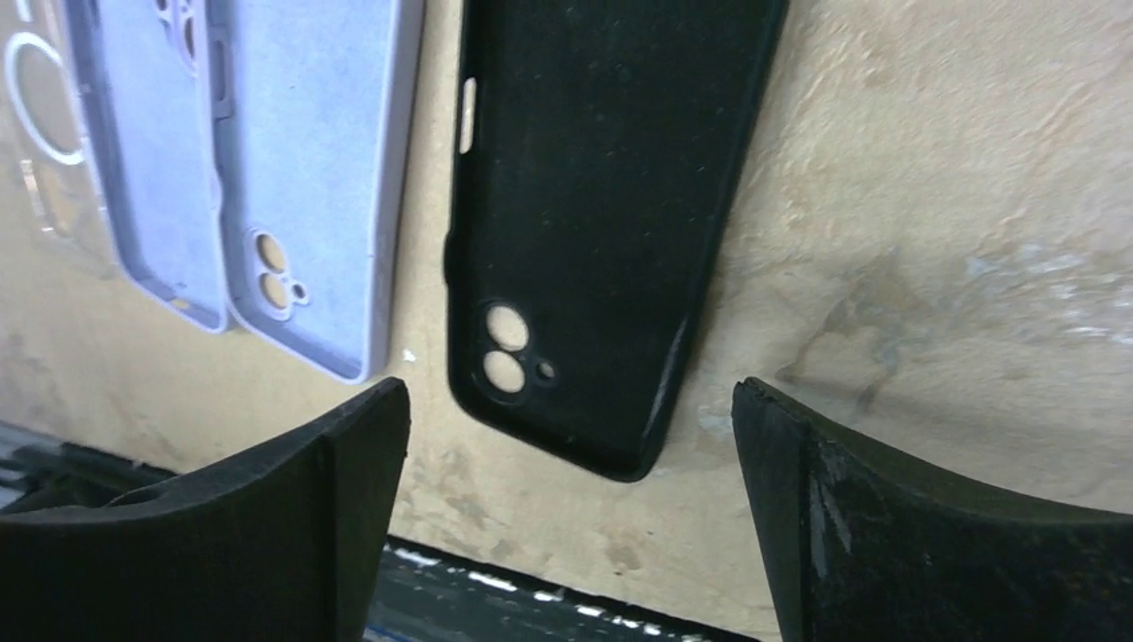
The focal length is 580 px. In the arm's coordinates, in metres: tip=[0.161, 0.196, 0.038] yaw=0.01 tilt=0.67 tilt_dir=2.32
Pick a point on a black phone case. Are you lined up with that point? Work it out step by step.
Black phone case: at (619, 80)
Going straight down, the gripper lands at: (617, 347)
Gap right in the image ≈ -0.001 m
Gap up in the image ≈ 0.073 m
Image right, in the arm's axes = (cos(yaw), sin(yaw)) = (cos(0.01), sin(0.01)) = (1.000, 0.010)
Image up, in the arm's axes = (-sin(yaw), cos(yaw)) = (-0.010, 1.000)
Move = gap right × image right + gap up × image up = -0.001 × (1.000, 0.010) + 0.073 × (-0.010, 1.000) = (-0.002, 0.073) m
Goal = tip + move = (0.161, 0.196) + (-0.002, 0.073) = (0.159, 0.269) m
Distance to move = √((-0.002)² + 0.073²) = 0.073 m
Lined up (within 0.02 m)? 0.073 ≥ 0.02, so no
